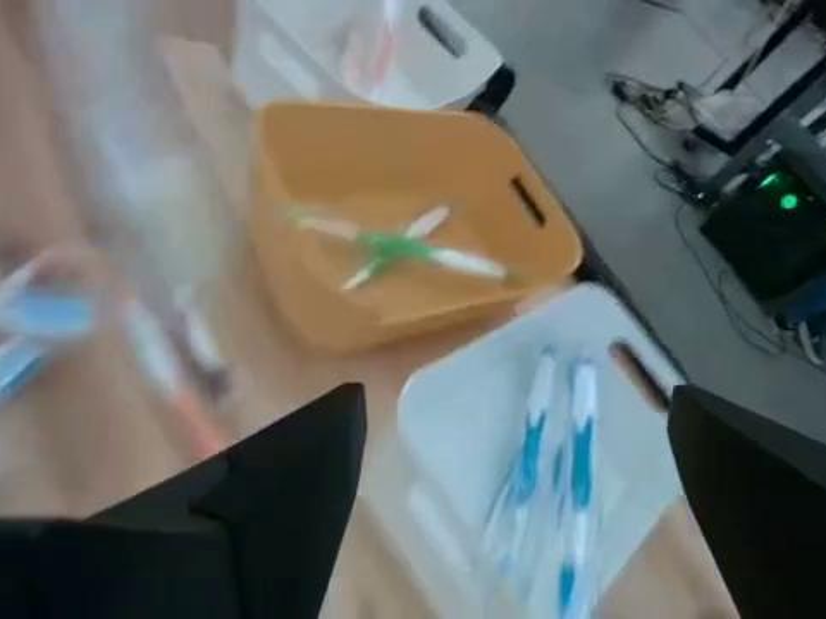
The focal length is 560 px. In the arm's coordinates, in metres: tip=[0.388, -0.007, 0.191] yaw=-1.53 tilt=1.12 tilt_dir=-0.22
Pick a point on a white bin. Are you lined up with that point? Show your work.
White bin: at (291, 31)
Spot straight below the gripper: (273, 610)
Error right in the picture ≈ -0.080 m (measured in the arm's xy plane; from this camera angle, the point appears right of the landing spot)
Error up in the picture ≈ 0.318 m
Picture right, in the arm's axes = (cos(yaw), sin(yaw)) = (cos(-1.53), sin(-1.53)) = (0.041, -0.999)
Picture up, in the arm's axes = (-sin(yaw), cos(yaw)) = (0.999, 0.041)
Move = error right × picture right + error up × picture up = -0.080 × (0.041, -0.999) + 0.318 × (0.999, 0.041) = (0.314, 0.093) m
New position = tip + move = (0.388, -0.007) + (0.314, 0.093) = (0.702, 0.086) m
Distance to move = √(0.314² + 0.093²) = 0.327 m
Lined up (within 0.02 m)? 0.327 ≥ 0.02, so no
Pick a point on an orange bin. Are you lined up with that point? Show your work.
Orange bin: at (365, 164)
Spot straight below the gripper: (273, 610)
Error right in the picture ≈ -0.007 m (measured in the arm's xy plane; from this camera angle, the point appears right of the landing spot)
Error up in the picture ≈ 0.278 m
Picture right, in the arm's axes = (cos(yaw), sin(yaw)) = (cos(-1.53), sin(-1.53)) = (0.041, -0.999)
Picture up, in the arm's axes = (-sin(yaw), cos(yaw)) = (0.999, 0.041)
Move = error right × picture right + error up × picture up = -0.007 × (0.041, -0.999) + 0.278 × (0.999, 0.041) = (0.277, 0.018) m
New position = tip + move = (0.388, -0.007) + (0.277, 0.018) = (0.665, 0.011) m
Distance to move = √(0.277² + 0.018²) = 0.278 m
Lined up (within 0.02 m)? 0.278 ≥ 0.02, so no
